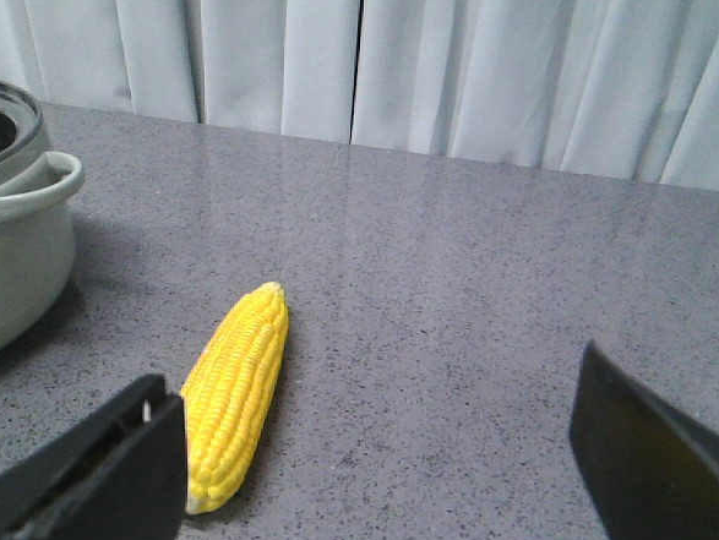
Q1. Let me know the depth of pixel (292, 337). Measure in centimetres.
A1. 44.4 cm.

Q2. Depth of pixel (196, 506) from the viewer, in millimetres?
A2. 304 mm.

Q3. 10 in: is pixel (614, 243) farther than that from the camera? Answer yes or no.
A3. Yes.

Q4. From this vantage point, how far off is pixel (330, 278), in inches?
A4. 20.1 in.

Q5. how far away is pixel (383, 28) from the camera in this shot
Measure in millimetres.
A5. 680 mm.

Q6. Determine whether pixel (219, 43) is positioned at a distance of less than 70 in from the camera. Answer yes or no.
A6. Yes.

